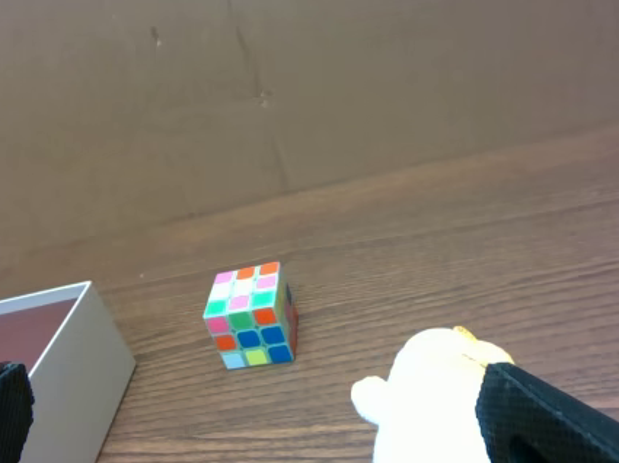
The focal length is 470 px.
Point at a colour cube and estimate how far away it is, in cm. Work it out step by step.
Position in the image: (249, 315)
Edge pixels: (241, 270), (260, 364)
Span in the image = √((260 − 241)² + (364 − 270)²) = 96 px
Physical span ≈ 7.4 cm
Depth = focal length × physical span / span in the image = 470 × 7.4 / 96 = 36.2 cm
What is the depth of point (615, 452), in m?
0.061
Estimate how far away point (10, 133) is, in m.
0.650
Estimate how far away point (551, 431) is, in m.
0.073
